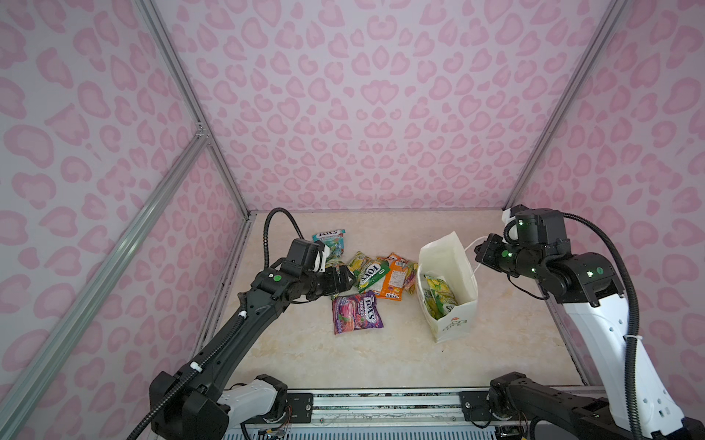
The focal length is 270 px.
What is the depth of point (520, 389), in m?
0.607
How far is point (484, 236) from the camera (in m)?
1.139
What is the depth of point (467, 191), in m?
1.205
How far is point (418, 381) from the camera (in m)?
0.801
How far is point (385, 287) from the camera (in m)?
0.950
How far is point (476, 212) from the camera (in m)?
1.234
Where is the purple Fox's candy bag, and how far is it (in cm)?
(351, 312), 88.8 cm
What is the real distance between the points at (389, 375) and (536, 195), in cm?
87.9
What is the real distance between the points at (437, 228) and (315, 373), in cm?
73.4
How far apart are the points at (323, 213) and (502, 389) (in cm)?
90.2
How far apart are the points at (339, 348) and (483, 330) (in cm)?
46.6
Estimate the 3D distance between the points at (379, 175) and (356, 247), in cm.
30.8
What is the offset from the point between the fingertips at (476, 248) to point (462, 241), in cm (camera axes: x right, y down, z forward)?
-1.1, -1.5, 6.2
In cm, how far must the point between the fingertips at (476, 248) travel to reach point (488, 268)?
8.5
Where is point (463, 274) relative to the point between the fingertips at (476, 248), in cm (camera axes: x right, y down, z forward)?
-0.8, 7.2, 6.5
